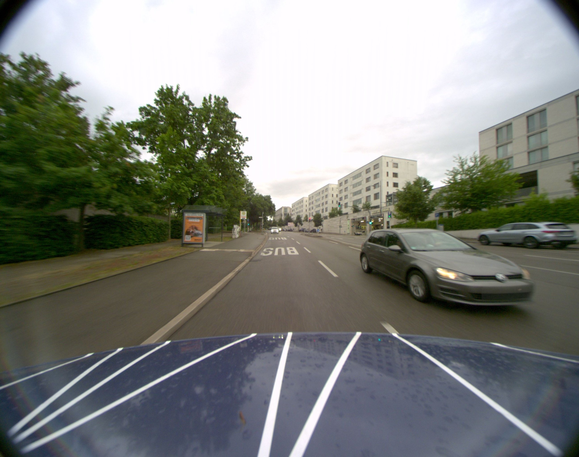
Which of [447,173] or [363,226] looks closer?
[447,173]

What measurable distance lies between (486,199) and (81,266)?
3542cm

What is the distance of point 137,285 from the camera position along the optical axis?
561cm

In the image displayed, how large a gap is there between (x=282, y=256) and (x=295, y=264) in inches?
111

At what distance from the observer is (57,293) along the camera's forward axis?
15.7 ft

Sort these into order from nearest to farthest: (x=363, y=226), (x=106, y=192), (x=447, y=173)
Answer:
(x=106, y=192) < (x=447, y=173) < (x=363, y=226)

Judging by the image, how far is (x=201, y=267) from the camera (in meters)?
8.01

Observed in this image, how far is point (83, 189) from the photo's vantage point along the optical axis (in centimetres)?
811

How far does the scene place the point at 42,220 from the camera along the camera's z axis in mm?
7395

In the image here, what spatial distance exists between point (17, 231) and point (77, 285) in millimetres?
3829

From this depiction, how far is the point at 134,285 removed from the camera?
5533 millimetres

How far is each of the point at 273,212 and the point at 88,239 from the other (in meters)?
62.1

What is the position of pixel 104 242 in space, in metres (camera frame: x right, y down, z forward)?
(-9.39, 0.60, 10.27)

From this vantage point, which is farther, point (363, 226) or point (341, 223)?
point (341, 223)

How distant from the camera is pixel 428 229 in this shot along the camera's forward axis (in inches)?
1234

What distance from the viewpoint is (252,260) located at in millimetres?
10476

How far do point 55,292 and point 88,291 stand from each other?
0.67 metres

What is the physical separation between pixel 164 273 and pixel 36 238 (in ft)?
15.8

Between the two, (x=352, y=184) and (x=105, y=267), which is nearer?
(x=105, y=267)

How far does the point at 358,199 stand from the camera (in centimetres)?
6985

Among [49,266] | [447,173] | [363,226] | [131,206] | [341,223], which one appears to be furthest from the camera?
[341,223]

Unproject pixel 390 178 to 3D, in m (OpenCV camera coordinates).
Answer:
(28.60, -15.02, 58.48)

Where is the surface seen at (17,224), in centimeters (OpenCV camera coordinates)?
(-891, -20, 662)
